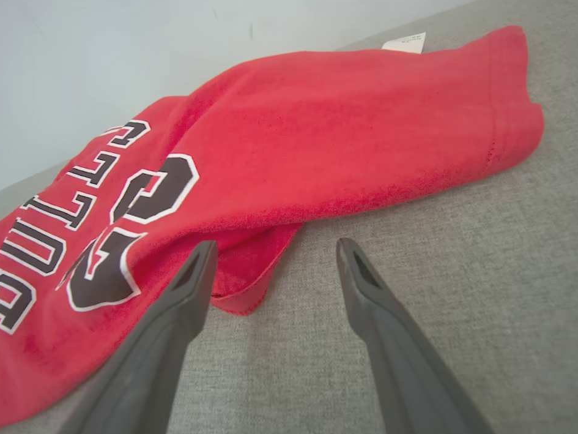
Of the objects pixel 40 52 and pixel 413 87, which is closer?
pixel 413 87

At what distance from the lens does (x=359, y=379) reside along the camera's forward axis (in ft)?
0.356

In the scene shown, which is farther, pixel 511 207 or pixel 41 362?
pixel 41 362

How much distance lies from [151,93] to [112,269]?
0.418 m

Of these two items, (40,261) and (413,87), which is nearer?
(413,87)

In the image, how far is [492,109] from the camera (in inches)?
5.68

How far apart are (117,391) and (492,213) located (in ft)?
0.468

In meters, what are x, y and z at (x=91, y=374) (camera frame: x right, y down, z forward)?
(-0.103, 0.081, 0.146)

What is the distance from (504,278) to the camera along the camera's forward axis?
0.355ft

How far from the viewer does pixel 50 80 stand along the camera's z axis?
18.29 inches

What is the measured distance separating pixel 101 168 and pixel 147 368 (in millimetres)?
189

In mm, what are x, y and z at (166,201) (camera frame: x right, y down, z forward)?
(-66, -8, 161)

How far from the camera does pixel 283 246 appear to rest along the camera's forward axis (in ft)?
0.484

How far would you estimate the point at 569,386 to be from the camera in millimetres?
84

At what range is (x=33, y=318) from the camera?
0.168 meters

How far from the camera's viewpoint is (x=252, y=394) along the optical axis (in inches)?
4.73

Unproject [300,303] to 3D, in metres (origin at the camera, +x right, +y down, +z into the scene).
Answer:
(0.005, 0.040, 0.135)

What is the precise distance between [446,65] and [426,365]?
16.7cm

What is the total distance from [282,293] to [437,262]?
6.9 cm

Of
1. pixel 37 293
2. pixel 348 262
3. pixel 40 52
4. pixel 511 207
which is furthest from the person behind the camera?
pixel 40 52

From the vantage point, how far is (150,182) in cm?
17.4

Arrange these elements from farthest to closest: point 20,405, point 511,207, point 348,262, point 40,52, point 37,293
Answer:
1. point 40,52
2. point 37,293
3. point 20,405
4. point 511,207
5. point 348,262

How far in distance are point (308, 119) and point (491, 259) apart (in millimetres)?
108
